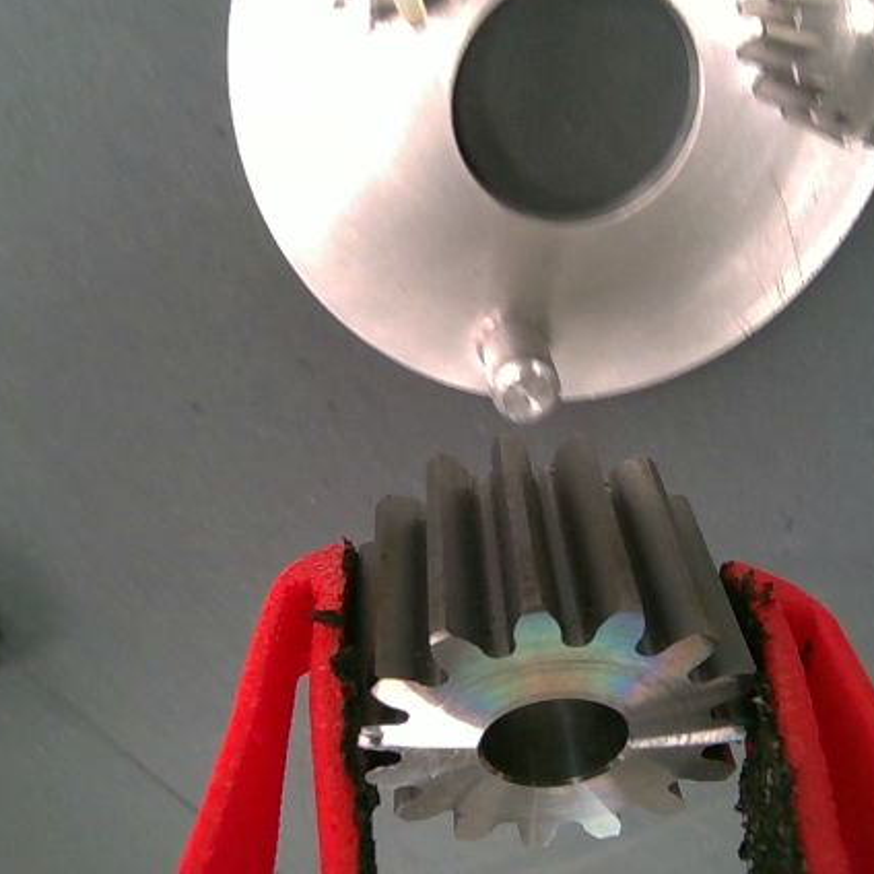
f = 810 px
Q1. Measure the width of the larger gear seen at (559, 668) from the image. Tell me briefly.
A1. Somewhere near 4 centimeters.

